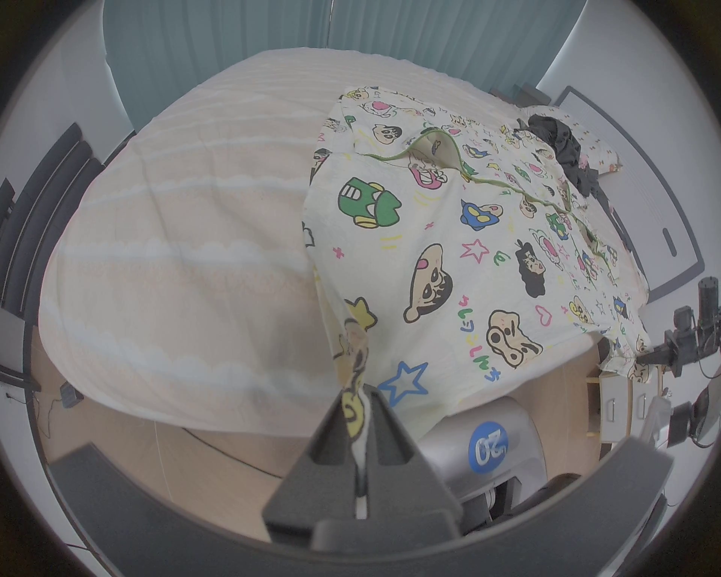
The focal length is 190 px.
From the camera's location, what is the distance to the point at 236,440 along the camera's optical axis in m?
0.09

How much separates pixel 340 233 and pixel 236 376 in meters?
0.11

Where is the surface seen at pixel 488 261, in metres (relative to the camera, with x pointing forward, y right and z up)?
(0.148, 0.111, 0.023)

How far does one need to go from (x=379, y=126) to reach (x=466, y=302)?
0.746 feet

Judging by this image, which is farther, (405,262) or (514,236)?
(514,236)

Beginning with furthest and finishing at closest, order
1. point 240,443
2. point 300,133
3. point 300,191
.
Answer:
point 300,133, point 300,191, point 240,443

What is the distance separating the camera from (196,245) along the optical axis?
112 millimetres

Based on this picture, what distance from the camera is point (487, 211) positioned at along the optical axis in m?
0.17

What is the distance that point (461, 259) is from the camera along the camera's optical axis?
0.468 ft

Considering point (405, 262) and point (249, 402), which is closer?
point (249, 402)

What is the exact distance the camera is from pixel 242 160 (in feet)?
0.50

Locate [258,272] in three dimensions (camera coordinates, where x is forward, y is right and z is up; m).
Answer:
(0.113, -0.063, 0.010)

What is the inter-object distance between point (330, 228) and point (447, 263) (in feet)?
0.29

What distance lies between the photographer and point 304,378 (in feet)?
0.33

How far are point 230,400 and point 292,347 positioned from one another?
51mm

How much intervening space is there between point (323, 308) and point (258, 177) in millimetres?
134

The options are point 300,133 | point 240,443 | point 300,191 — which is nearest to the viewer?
point 240,443

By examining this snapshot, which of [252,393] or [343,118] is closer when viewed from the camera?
[252,393]

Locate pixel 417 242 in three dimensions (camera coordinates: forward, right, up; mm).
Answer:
(140, 43, 34)

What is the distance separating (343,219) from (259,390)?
124 mm

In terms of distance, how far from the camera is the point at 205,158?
0.493ft

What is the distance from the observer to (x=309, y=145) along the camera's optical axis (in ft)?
0.57

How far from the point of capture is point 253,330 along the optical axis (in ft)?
0.34
